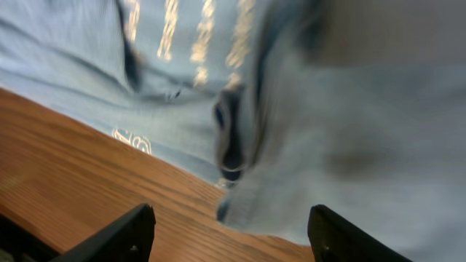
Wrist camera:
Q: What's the move from fingertips to the grey cloth at <352, 140>, per gripper axis?
A: right 6.4 cm, up 1.4 cm and forward 4.0 cm
